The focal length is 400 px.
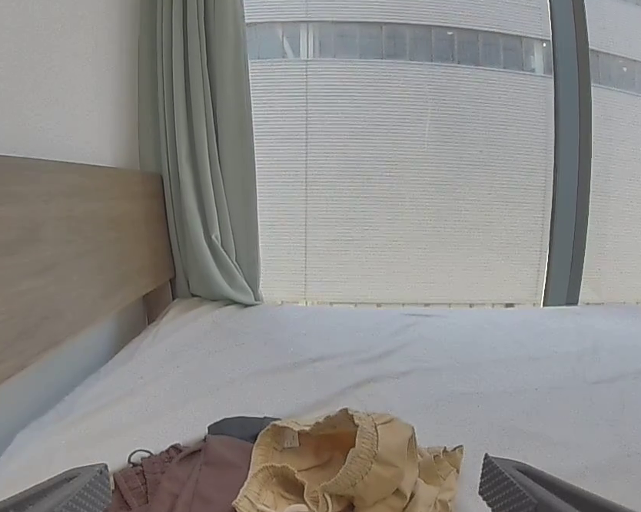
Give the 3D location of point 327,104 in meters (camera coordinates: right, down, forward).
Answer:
(0.033, -0.591, 1.504)

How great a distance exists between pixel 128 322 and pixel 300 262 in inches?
27.68

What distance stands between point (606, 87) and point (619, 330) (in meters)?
1.026

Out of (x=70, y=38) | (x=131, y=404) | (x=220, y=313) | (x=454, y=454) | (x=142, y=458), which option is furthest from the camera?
(x=220, y=313)

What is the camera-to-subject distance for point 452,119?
60.73 inches

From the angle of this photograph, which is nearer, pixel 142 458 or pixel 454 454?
pixel 142 458

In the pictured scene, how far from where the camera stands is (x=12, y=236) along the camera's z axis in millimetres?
594

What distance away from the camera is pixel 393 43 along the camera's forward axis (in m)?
1.486

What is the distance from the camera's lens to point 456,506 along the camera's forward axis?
1.571 feet

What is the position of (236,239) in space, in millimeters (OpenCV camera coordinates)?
(-302, -62, 1409)

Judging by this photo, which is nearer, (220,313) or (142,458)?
(142,458)

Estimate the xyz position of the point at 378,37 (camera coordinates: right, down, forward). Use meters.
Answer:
(0.242, -0.876, 1.479)

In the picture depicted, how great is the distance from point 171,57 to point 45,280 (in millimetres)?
923

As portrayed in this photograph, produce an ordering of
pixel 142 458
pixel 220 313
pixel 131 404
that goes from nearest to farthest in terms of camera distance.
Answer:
1. pixel 142 458
2. pixel 131 404
3. pixel 220 313

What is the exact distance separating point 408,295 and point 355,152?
0.620 metres

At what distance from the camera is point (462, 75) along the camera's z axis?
4.981 feet

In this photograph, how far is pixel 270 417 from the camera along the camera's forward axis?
0.633 m

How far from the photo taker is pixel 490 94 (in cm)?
153.5

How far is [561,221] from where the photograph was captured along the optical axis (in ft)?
5.103

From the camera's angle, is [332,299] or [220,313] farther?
[332,299]

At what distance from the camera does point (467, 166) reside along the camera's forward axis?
157.3 cm

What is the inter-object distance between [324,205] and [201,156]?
1.676ft

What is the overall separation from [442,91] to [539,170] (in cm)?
53.7
